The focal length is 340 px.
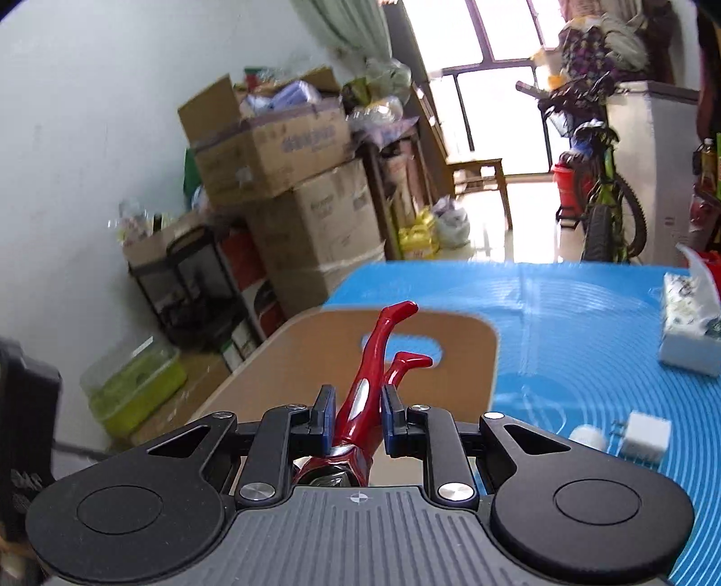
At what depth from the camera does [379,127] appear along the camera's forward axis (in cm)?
115.6

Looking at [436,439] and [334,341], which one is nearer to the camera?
[436,439]

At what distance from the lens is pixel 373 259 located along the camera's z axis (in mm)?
1233

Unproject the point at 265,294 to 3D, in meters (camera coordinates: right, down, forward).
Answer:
(-0.339, -0.086, 1.179)

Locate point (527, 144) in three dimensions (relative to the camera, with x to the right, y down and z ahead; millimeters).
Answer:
(1517, -1566, 2461)

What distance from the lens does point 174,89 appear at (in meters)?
1.091

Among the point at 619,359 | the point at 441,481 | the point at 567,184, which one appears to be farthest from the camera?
the point at 567,184

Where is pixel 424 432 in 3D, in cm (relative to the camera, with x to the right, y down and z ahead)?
(1.8, 3.2, 9.0)

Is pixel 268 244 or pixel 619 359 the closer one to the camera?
pixel 619 359

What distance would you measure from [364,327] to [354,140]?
40.00 inches

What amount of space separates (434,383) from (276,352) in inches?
5.87

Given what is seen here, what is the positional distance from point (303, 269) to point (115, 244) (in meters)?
0.743

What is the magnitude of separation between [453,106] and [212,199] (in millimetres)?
2508

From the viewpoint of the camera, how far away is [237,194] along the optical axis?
0.864 m

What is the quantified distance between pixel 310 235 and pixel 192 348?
0.565 m

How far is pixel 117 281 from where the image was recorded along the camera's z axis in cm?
100.4

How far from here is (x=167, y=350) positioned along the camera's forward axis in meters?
0.872

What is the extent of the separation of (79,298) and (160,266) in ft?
1.310

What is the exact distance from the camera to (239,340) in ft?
3.712

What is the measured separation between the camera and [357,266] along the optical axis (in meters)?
1.144

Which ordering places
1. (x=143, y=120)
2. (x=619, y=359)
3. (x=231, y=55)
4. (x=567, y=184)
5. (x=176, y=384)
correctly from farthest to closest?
(x=567, y=184) > (x=231, y=55) > (x=143, y=120) > (x=176, y=384) > (x=619, y=359)

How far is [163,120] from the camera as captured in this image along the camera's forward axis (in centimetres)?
108.6

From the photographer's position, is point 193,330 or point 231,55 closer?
point 193,330
